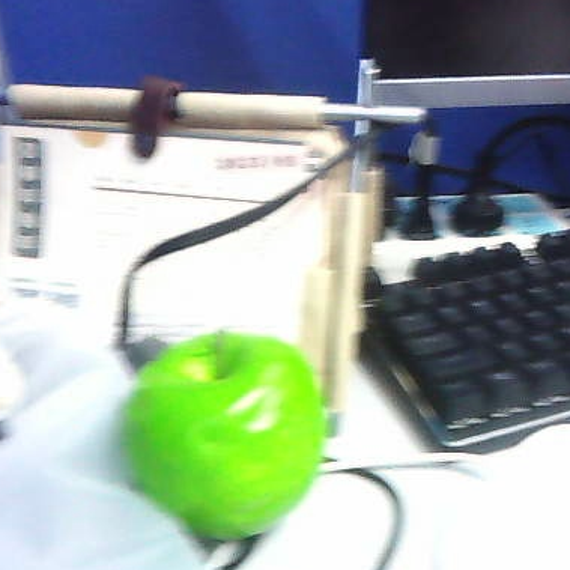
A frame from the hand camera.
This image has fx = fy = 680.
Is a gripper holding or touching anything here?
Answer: Not that I can see
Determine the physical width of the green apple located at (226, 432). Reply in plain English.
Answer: Looks like 3 inches.
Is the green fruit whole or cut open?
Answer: It looks whole
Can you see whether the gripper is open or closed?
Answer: No, I can't make out a gripper clearly enough in this photo to say.
